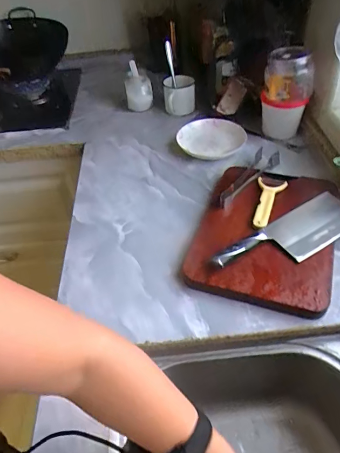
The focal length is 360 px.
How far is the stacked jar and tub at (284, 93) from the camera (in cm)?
91.7
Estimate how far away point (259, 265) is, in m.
0.668
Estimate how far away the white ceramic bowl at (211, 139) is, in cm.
93.9
